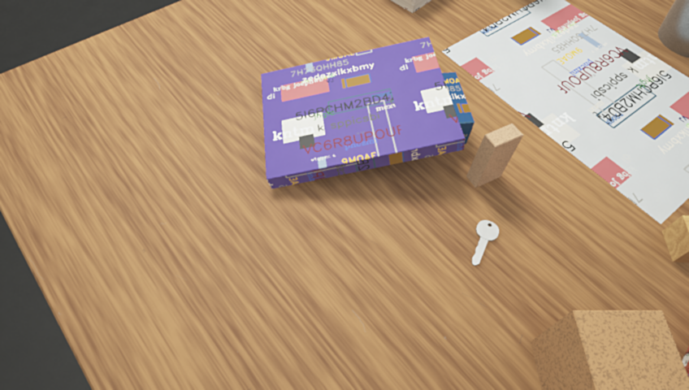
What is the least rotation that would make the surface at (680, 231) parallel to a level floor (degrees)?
90
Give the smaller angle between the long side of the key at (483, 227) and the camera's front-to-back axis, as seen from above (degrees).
24
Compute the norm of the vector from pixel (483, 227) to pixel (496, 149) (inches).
3
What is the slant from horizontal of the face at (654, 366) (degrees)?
0
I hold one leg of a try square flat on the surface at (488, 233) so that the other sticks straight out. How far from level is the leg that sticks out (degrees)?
90
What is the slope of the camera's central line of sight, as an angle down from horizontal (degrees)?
57
